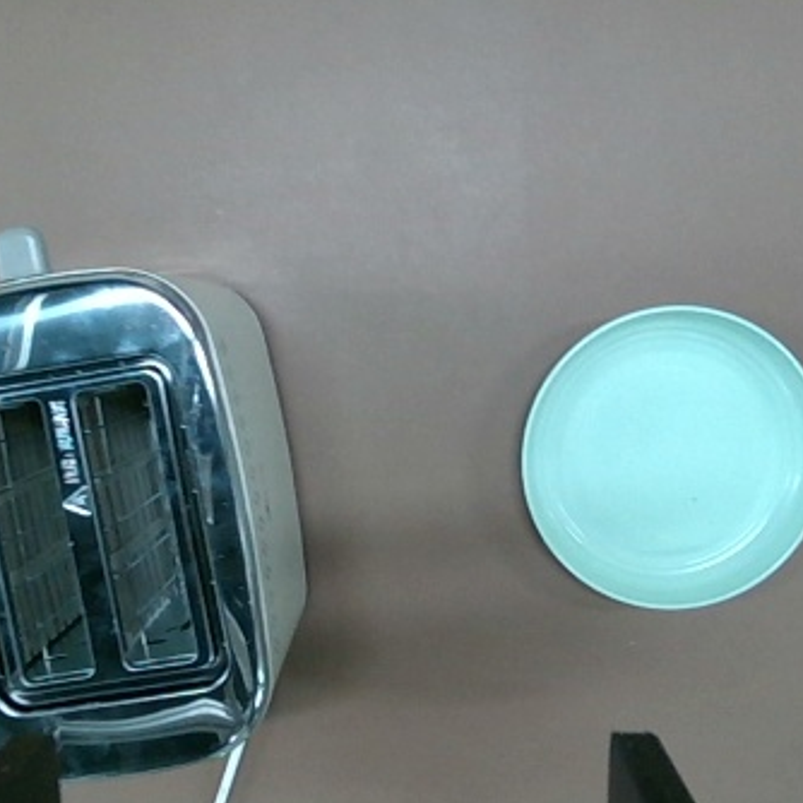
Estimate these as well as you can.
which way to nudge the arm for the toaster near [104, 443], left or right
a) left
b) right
a)

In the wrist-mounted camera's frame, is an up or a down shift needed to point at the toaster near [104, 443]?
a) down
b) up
b)

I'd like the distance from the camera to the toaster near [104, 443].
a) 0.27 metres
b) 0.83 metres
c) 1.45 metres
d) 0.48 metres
d)

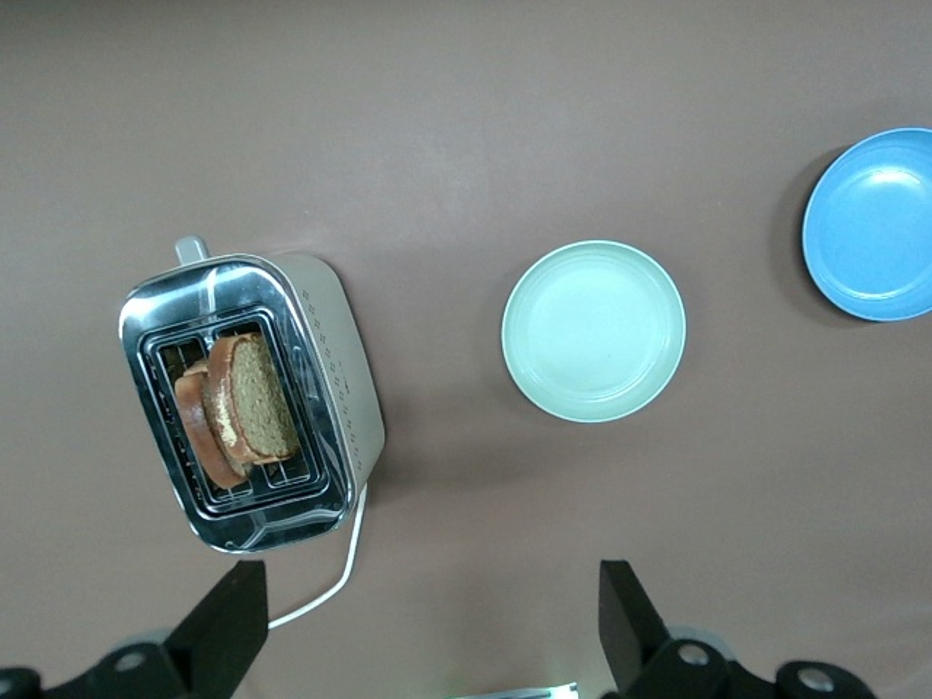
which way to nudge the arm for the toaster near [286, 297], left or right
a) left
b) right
a)

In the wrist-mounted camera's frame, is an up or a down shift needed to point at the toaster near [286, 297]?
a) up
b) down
a)

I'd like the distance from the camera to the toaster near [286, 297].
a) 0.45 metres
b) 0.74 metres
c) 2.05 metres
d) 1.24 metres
a)

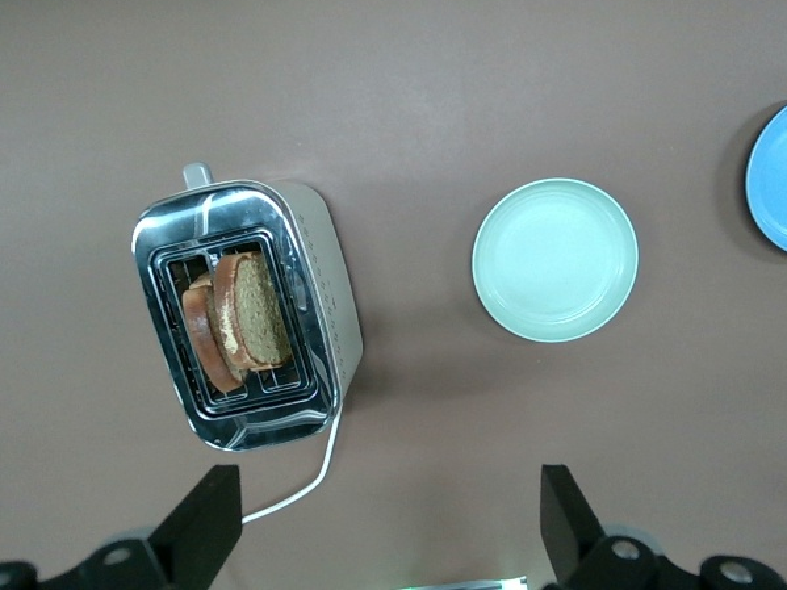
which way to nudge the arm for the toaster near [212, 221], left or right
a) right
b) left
b)

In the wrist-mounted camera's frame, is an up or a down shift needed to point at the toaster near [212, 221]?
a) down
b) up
b)

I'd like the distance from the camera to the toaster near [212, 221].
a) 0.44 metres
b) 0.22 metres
a)

